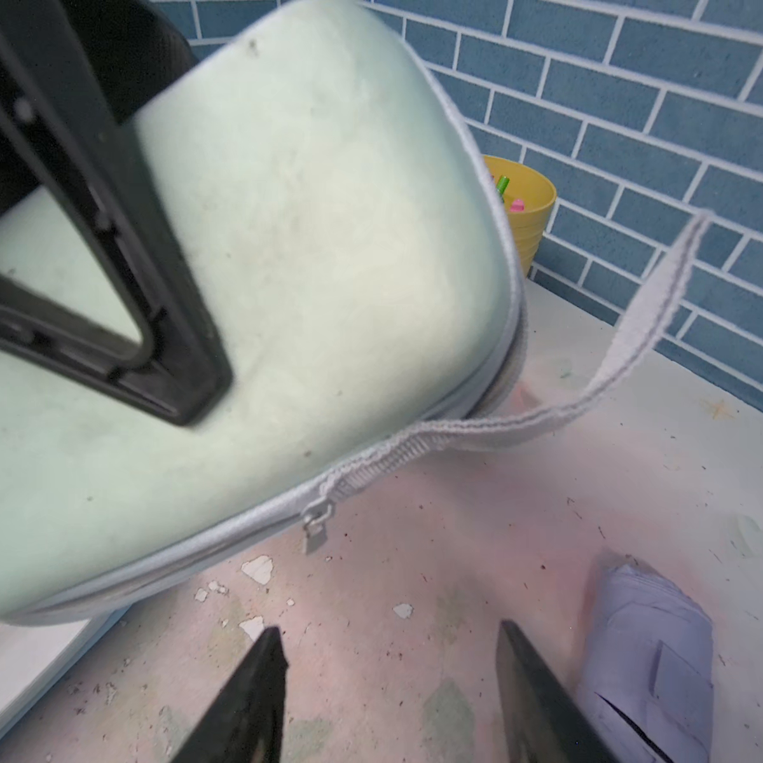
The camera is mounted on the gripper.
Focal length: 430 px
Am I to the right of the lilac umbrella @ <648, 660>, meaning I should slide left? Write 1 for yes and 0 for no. 0
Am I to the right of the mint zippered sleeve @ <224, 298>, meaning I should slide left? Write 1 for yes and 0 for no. 1
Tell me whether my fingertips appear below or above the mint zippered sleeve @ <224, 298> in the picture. The fingertips appear below the mint zippered sleeve @ <224, 298> in the picture.
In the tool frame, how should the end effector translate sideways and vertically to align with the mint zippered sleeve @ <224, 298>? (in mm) Shift 31 mm to the left and 66 mm up.
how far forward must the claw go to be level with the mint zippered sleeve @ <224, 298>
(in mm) That'd be 20 mm.
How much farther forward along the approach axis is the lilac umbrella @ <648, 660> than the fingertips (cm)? 9.4 cm in the pointing direction.
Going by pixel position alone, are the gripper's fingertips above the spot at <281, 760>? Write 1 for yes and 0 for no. 1.
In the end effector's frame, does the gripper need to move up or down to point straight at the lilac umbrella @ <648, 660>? For pointing at the lilac umbrella @ <648, 660>, the required vertical shift in the gripper frame is down.
